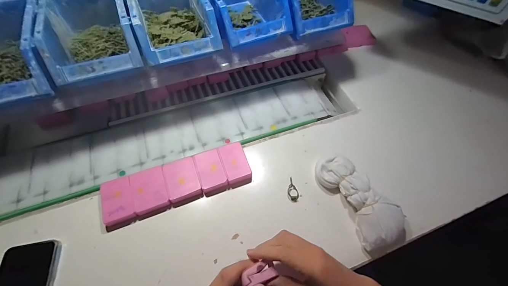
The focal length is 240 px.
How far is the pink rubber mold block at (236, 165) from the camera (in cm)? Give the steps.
Opposite edges: (229, 143), (242, 185)
Physical span ≈ 7.9 cm
Span in the image = √((242 − 229)² + (185 − 143)²) = 44 px
Depth = focal length × physical span ÷ span in the image = 240 × 7.9 ÷ 44 = 43.1 cm
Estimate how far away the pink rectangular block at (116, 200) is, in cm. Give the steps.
Opposite edges: (111, 180), (121, 226)
Physical span ≈ 7.6 cm
Span in the image = √((121 − 111)² + (226 − 180)²) = 47 px
Depth = focal length × physical span ÷ span in the image = 240 × 7.6 ÷ 47 = 38.8 cm
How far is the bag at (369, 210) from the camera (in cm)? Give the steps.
Opposite edges: (332, 156), (393, 245)
Physical span ≈ 17.6 cm
Span in the image = √((393 − 332)² + (245 − 156)²) = 108 px
Depth = focal length × physical span ÷ span in the image = 240 × 17.6 ÷ 108 = 39.1 cm
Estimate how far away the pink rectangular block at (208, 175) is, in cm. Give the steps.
Opposite edges: (203, 152), (217, 193)
Physical span ≈ 7.7 cm
Span in the image = √((217 − 203)² + (193 − 152)²) = 43 px
Depth = focal length × physical span ÷ span in the image = 240 × 7.7 ÷ 43 = 43.0 cm
